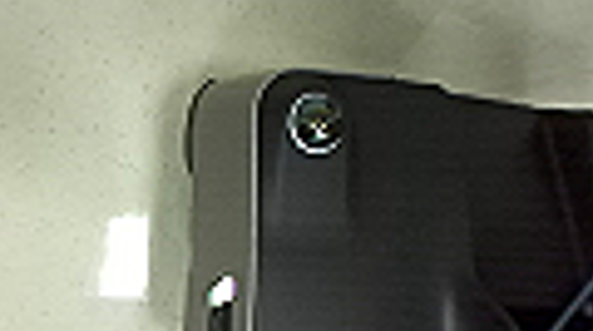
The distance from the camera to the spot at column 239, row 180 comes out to 40.2cm.
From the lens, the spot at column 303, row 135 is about 39.0cm away.
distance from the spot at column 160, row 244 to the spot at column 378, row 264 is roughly 36.0cm
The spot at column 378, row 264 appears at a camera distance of 41.1cm.
